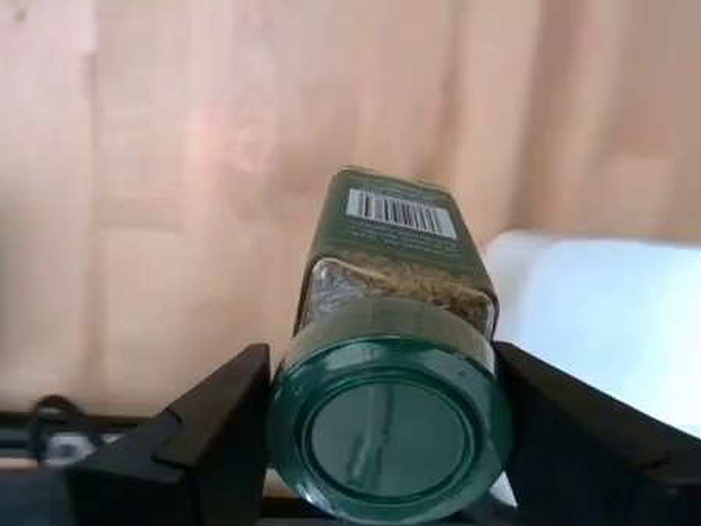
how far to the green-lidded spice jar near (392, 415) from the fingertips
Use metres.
It's 0.024 m.

